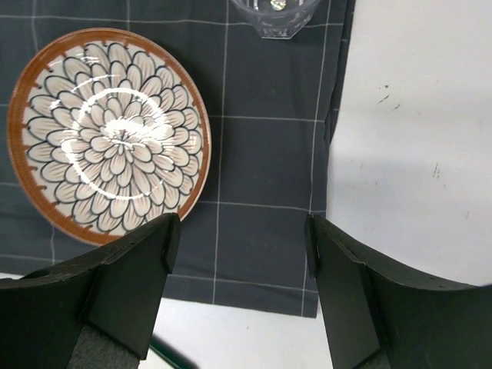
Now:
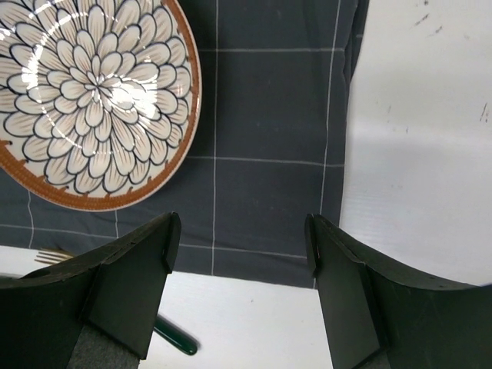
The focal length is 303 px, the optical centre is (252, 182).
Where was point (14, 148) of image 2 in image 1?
[48, 192]
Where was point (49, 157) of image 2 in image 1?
[76, 200]
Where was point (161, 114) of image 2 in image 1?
[175, 166]
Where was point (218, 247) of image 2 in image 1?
[219, 278]
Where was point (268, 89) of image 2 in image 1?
[264, 148]
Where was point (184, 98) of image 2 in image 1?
[195, 154]
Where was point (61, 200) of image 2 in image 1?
[86, 237]
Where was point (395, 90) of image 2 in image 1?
[366, 151]
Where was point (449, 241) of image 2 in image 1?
hidden
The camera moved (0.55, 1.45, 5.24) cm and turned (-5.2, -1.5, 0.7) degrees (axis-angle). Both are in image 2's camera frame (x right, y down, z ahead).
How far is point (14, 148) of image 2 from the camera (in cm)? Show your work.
Match in image 1: (48, 192)
Lens distortion: small
Without the rotation = (48, 192) rotated by (5.2, 1.5, -0.7) degrees = (59, 167)
Parallax in x = 59 − 14 = 45 px
Pixels from centre = 59 − 252 = -193 px
Depth = (focal length × move right − pixels from centre × move ahead) / parallax = (303 × 0.55 − (-193) × 5.24) / 45 = (166.65 − (-1011.32)) / 45 = 1177.97 / 45 = 26.2 cm
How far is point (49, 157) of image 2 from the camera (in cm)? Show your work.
Match in image 1: (76, 200)
Lens distortion: small
Without the rotation = (76, 200) rotated by (5.2, 1.5, -0.7) degrees = (87, 174)
Parallax in x = 87 − 49 = 38 px
Pixels from centre = 87 − 252 = -165 px
Depth = (focal length × move right − pixels from centre × move ahead) / parallax = (303 × 0.55 − (-165) × 5.24) / 38 = (166.65 − (-864.6)) / 38 = 1031.25 / 38 = 27.1 cm
